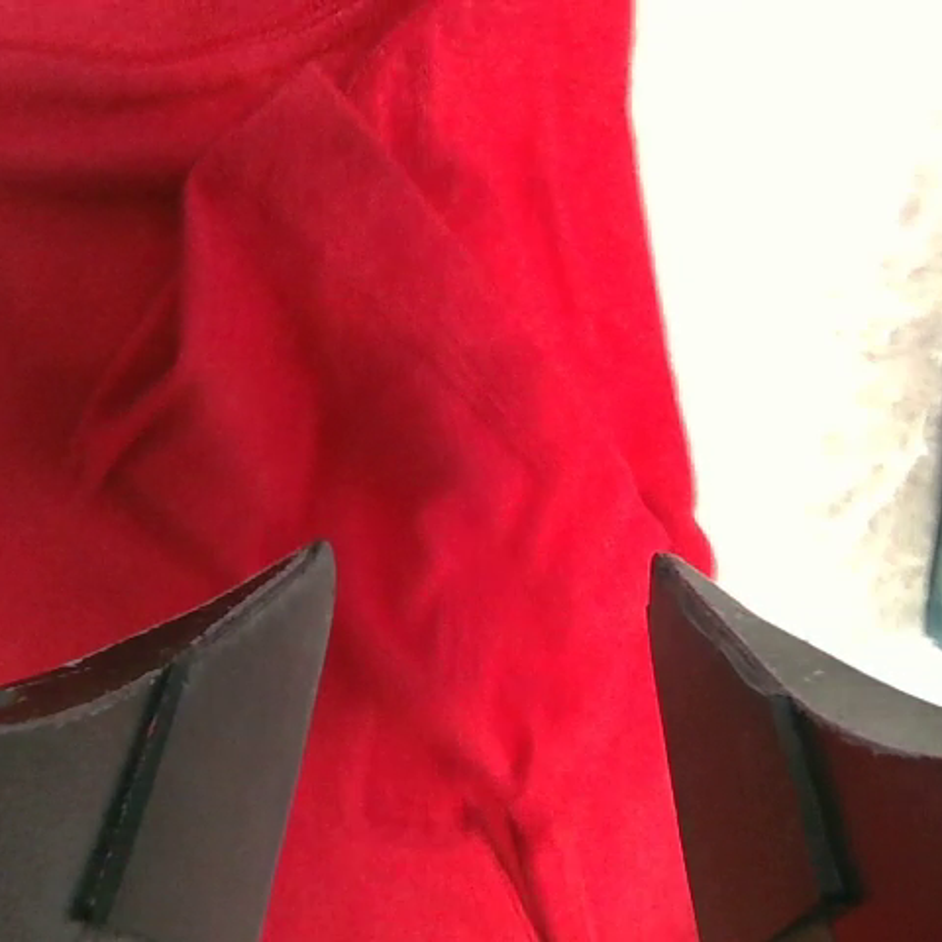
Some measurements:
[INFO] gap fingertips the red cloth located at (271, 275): 8.2 cm
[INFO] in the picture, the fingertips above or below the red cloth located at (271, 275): below
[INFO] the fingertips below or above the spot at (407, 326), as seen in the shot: below
